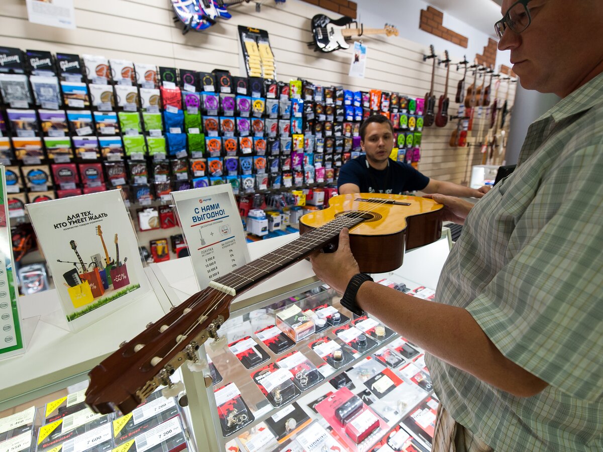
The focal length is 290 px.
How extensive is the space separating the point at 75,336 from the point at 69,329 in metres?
0.04

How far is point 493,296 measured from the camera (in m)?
0.50

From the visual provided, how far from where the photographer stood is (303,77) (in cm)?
360

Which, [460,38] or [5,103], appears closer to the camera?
[5,103]

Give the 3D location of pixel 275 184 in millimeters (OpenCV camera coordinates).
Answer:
(-291, -463, 3244)

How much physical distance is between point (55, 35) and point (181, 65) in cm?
91

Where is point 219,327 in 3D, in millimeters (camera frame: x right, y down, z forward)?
(-165, 203, 590)

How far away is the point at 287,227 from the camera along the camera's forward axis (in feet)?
11.6

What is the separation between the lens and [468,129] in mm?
6117

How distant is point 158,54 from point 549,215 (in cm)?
313

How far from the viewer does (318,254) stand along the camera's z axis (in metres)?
0.89

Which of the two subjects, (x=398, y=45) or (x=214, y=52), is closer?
(x=214, y=52)

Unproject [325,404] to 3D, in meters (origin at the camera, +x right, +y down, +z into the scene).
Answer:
(0.12, 0.91, 1.50)

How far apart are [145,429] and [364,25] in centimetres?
477

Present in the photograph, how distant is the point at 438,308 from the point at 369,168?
2.27m

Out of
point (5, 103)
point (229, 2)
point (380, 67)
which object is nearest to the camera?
point (5, 103)

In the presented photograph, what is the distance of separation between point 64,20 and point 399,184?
9.34ft

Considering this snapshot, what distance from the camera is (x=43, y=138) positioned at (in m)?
2.12

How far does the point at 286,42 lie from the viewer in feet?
11.1

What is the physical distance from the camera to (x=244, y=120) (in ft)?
9.36

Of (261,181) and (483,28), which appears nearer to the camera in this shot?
(261,181)

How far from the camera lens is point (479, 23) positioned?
227 inches

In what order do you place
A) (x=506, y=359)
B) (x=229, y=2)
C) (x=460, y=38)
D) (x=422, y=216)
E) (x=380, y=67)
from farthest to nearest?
(x=460, y=38)
(x=380, y=67)
(x=229, y=2)
(x=422, y=216)
(x=506, y=359)
